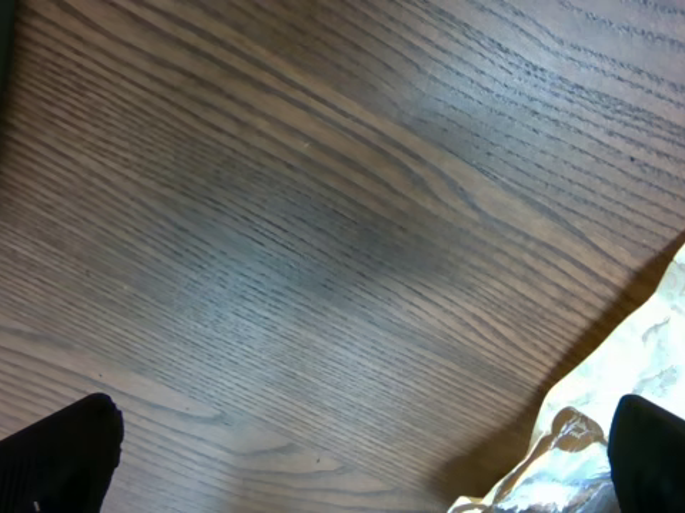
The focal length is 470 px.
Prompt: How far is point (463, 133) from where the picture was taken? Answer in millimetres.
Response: 173 millimetres

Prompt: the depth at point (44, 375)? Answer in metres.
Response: 0.231 metres

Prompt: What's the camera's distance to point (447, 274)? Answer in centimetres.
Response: 19.5 centimetres

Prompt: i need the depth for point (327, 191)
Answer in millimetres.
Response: 185 millimetres

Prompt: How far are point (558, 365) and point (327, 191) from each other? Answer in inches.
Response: 5.2 inches

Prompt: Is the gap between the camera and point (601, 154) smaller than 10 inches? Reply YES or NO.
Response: YES

